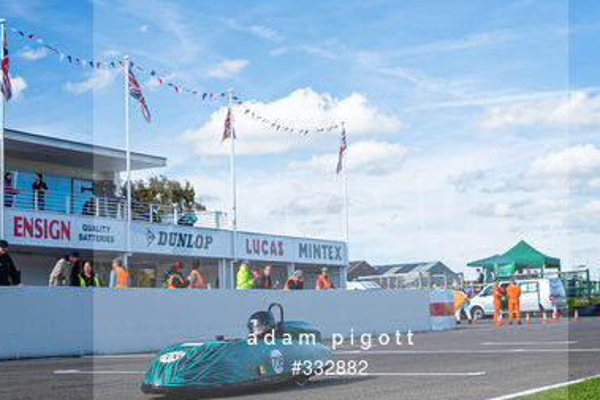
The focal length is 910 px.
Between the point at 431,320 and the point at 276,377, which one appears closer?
the point at 276,377

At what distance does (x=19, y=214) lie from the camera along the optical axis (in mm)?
31976

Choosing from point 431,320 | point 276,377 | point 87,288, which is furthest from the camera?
point 431,320

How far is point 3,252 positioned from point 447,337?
435 inches

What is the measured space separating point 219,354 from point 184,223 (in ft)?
101

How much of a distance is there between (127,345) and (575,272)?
33.5 metres

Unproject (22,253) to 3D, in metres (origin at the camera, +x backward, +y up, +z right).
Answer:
(-35.33, -2.09, -10.66)

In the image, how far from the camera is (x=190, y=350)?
30.9ft

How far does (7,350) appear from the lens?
17.1 m

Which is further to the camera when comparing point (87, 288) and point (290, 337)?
point (87, 288)

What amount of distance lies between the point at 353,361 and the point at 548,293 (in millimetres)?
27402

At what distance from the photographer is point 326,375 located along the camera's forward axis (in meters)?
12.3

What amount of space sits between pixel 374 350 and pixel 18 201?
20.4 metres

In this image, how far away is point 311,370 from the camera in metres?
11.0

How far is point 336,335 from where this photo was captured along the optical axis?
2342 centimetres

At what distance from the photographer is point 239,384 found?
32.8 feet

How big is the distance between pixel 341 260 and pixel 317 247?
126 inches

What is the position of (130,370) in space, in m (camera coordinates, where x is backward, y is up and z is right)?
(-13.58, -2.55, -2.52)

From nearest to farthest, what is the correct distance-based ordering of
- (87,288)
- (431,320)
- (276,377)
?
(276,377)
(87,288)
(431,320)

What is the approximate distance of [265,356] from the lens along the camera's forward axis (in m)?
10.2

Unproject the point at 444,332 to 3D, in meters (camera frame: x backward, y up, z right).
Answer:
(-26.85, -3.97, 4.30)

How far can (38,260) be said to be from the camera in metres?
35.9
